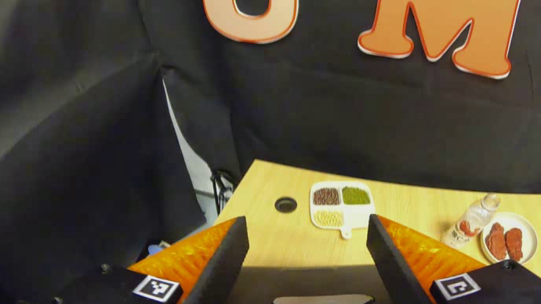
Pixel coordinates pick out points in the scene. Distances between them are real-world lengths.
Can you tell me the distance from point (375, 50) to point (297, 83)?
0.228 meters

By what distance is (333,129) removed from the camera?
0.675 metres

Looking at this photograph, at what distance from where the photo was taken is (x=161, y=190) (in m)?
1.043

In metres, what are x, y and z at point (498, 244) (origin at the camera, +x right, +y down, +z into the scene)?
(0.543, 0.292, 0.387)

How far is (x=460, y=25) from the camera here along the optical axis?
1.089ft

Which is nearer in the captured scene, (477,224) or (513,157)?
(477,224)

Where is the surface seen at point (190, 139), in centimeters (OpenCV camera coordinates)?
(-35.1, -5.3, 105.3)

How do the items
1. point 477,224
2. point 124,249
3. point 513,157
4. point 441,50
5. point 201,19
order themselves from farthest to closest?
point 124,249
point 201,19
point 513,157
point 441,50
point 477,224

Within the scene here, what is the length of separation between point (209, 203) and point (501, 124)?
153.7 centimetres

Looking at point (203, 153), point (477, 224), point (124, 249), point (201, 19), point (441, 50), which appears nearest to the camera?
point (477, 224)

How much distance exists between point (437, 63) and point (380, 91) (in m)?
0.158

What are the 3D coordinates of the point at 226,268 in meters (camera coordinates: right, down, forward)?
(-0.023, 0.066, 0.112)

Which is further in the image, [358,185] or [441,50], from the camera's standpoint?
[358,185]

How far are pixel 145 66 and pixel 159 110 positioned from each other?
20.6cm

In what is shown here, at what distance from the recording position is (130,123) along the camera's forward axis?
29.59 inches

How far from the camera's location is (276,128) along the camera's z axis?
776mm

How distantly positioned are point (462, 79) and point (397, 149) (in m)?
0.280

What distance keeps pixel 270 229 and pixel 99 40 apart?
0.759 m

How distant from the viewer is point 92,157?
1.997ft

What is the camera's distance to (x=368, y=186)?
2.173ft

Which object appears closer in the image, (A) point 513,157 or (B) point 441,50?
(B) point 441,50

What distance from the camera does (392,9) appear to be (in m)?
0.381

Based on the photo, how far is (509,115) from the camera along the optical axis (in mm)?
401
